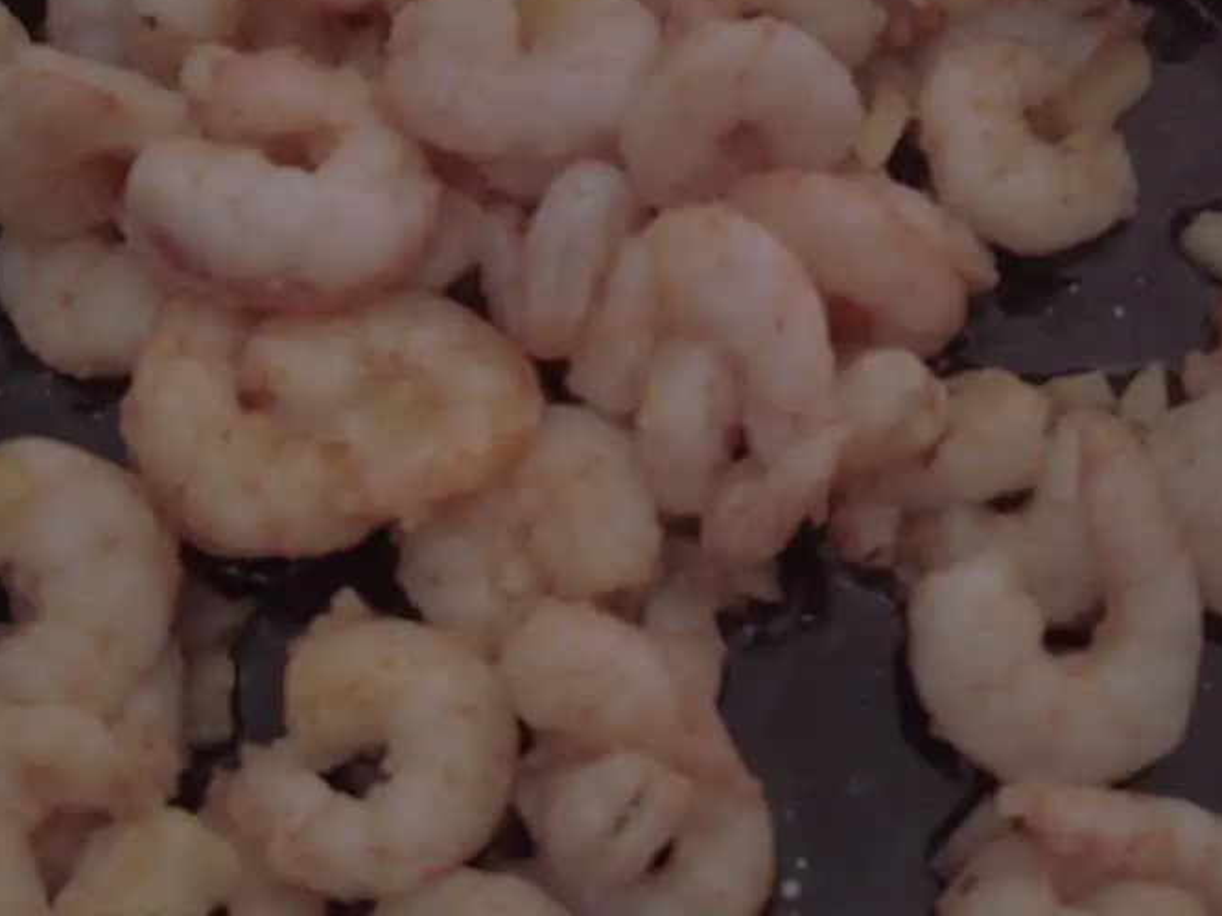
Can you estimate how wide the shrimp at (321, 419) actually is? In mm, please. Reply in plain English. Edge to edge, the shrimp at (321, 419) spans 27 millimeters.
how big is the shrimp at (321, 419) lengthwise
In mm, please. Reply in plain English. Measured along its longest side, the shrimp at (321, 419) is about 48 millimeters.
